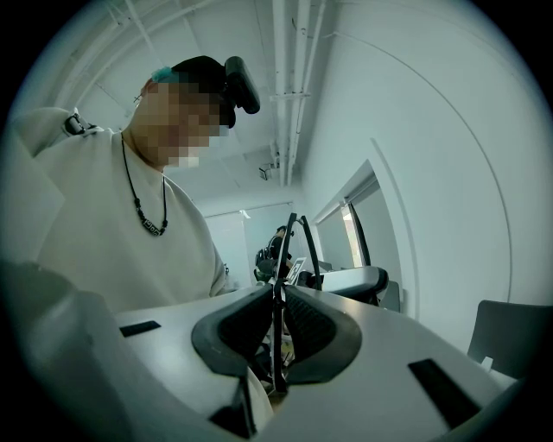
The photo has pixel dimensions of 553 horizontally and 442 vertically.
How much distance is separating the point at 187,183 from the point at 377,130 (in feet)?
12.247

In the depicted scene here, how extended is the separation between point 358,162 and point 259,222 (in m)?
2.116

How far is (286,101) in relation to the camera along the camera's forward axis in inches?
46.41

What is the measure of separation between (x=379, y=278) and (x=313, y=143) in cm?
208.5

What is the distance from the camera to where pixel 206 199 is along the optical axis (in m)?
2.771

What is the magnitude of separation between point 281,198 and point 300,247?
1089 mm

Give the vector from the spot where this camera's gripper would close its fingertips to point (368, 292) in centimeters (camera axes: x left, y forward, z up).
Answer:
(-10.8, 1.3, -2.8)

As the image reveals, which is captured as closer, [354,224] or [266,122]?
[354,224]

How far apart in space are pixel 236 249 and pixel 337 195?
2082mm

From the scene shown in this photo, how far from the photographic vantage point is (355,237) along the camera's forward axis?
1325mm

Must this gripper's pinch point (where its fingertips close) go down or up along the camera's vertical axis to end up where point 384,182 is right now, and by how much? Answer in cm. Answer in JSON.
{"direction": "up", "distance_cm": 27.5}

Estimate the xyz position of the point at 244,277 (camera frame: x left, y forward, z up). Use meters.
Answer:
(0.662, 2.361, -1.113)

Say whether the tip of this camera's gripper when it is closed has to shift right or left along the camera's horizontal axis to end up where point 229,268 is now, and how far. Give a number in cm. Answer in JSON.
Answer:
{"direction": "left", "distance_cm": 97.6}

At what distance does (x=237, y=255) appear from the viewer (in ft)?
8.113

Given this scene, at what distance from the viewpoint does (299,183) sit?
9.274 ft

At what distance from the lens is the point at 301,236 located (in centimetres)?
257.7

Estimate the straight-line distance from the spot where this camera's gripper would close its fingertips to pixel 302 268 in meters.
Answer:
0.138

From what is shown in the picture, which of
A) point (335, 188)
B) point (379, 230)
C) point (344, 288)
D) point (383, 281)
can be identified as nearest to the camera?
point (383, 281)

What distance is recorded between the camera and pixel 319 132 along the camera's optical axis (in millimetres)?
1447

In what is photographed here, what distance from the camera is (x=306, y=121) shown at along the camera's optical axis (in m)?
1.639

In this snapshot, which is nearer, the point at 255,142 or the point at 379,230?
the point at 379,230

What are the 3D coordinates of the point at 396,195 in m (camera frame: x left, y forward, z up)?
(-0.628, 0.552, 0.134)

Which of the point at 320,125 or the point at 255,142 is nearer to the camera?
the point at 320,125

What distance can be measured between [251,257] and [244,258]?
122 mm

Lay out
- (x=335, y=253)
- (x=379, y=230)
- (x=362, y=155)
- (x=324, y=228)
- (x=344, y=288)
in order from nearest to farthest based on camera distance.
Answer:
(x=344, y=288)
(x=362, y=155)
(x=379, y=230)
(x=335, y=253)
(x=324, y=228)

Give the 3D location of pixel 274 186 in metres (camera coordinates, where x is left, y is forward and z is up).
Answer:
(0.104, 2.827, 0.766)

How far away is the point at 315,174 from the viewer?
1.846 meters
